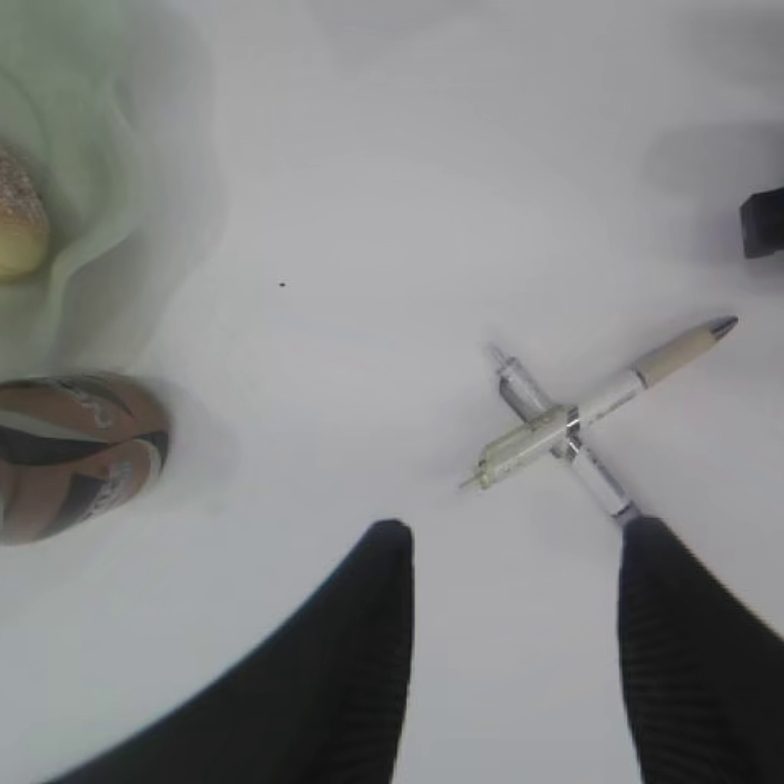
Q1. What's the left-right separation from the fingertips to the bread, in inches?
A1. left: 7.5 inches

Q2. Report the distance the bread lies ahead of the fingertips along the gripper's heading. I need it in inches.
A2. about 8.2 inches

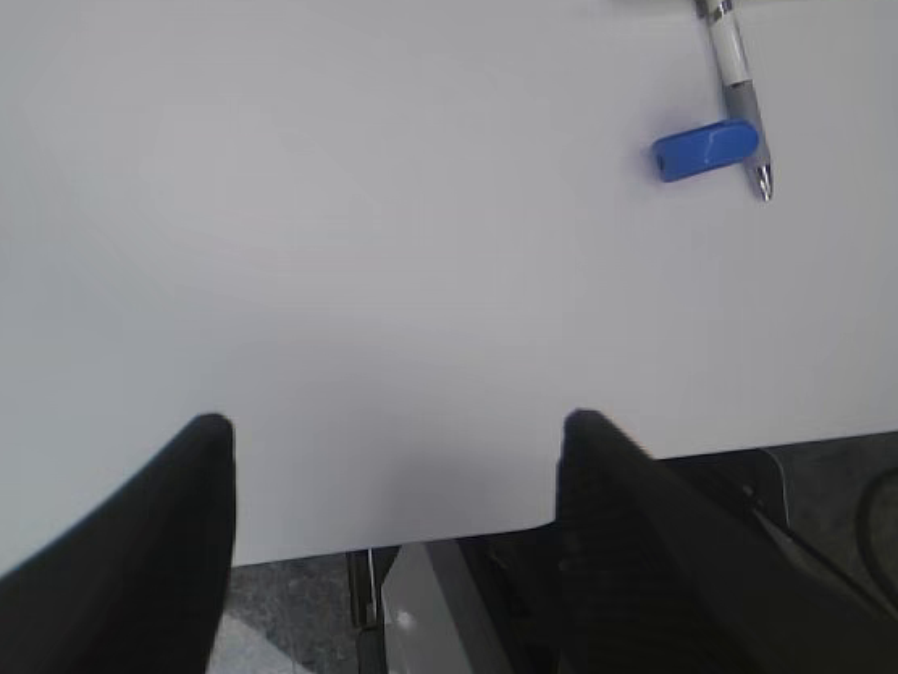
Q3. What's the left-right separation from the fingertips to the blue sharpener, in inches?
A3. right: 5.1 inches

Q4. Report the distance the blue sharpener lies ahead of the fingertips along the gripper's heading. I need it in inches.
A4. about 9.3 inches

